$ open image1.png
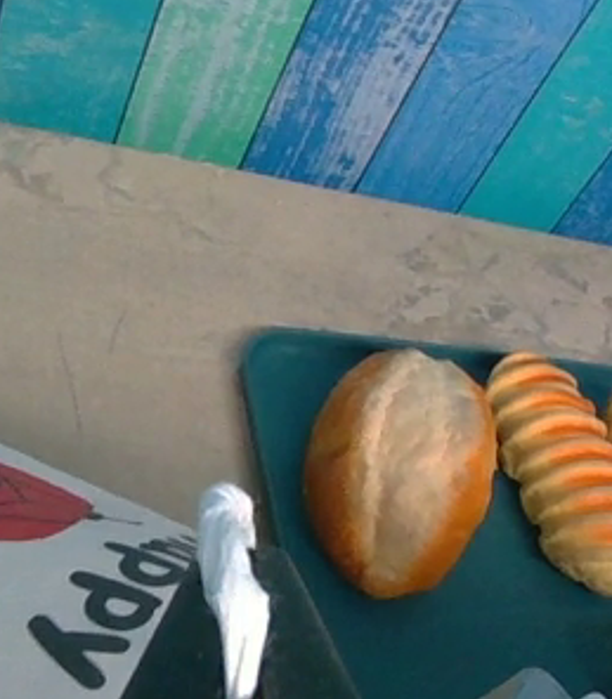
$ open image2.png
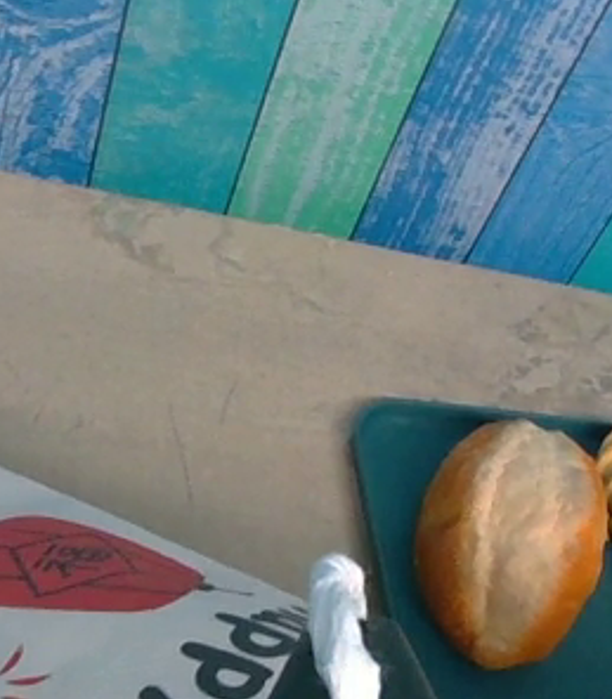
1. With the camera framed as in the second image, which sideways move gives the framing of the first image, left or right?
right
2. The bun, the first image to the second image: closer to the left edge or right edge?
right edge
